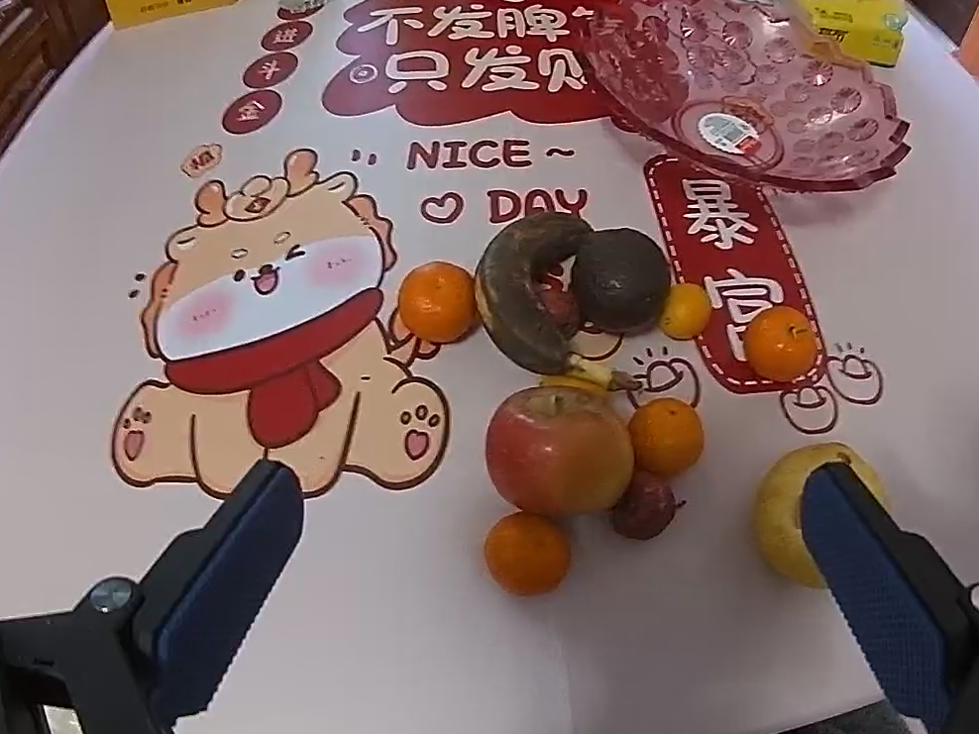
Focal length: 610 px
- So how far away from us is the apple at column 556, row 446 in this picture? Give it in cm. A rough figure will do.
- 25 centimetres
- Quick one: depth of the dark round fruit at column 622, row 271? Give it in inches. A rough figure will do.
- 13 inches
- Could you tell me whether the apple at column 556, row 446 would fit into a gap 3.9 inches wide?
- yes
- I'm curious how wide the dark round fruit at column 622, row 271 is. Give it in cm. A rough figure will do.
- 5 centimetres
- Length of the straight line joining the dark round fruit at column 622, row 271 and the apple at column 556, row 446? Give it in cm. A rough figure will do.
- 11 centimetres
